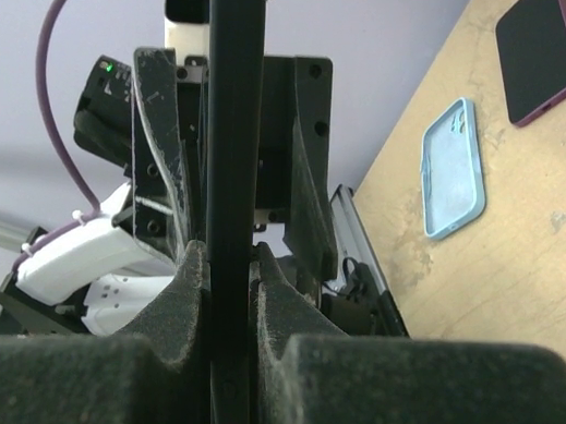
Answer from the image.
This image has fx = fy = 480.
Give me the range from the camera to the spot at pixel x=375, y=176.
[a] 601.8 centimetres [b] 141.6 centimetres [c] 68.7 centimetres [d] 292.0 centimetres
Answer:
c
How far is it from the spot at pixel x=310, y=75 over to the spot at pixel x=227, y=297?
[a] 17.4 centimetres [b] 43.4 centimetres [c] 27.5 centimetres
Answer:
a
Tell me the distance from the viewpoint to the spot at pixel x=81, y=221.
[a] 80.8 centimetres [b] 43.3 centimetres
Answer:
b
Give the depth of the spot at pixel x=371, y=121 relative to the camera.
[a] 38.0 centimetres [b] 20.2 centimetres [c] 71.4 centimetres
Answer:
c
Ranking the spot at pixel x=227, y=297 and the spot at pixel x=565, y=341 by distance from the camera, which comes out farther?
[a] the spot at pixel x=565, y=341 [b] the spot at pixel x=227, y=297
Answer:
a
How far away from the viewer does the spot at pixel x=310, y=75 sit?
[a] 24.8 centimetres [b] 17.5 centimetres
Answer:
a
